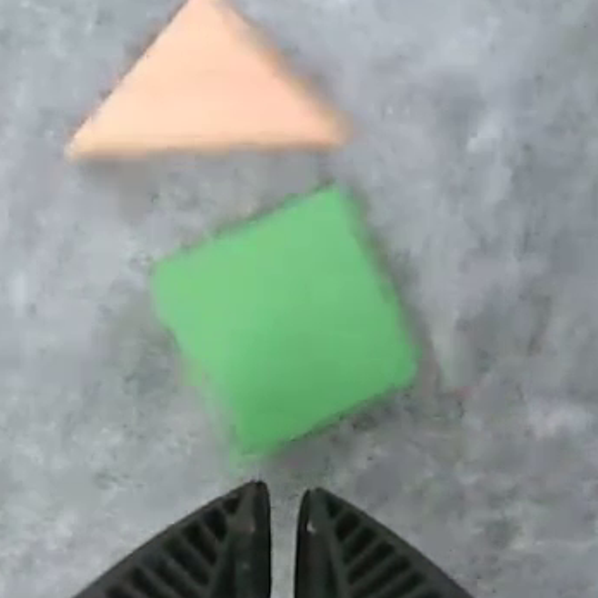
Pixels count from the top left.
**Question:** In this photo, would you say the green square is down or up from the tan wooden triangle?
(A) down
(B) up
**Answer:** (A)

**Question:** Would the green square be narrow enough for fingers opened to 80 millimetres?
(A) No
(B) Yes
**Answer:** (B)

